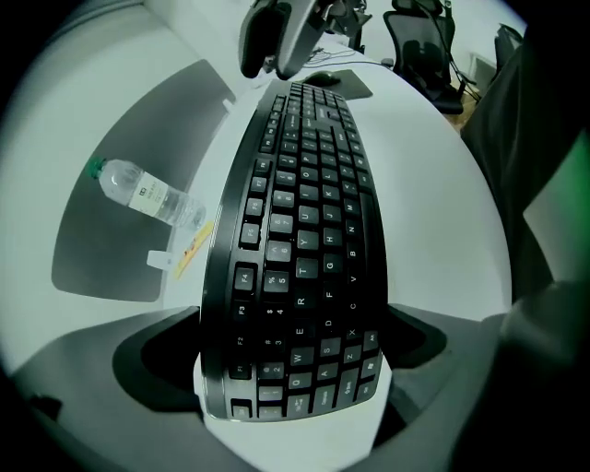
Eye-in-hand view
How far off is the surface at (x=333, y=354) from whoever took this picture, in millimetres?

Approx. 91 mm.

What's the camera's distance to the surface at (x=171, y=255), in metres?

Approx. 0.26 m.

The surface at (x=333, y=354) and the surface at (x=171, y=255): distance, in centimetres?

Approx. 36 cm.

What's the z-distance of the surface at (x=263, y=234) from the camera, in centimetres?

Approx. 10 cm.

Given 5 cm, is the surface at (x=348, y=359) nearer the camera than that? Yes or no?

No.

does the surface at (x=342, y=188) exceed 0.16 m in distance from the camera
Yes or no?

No.

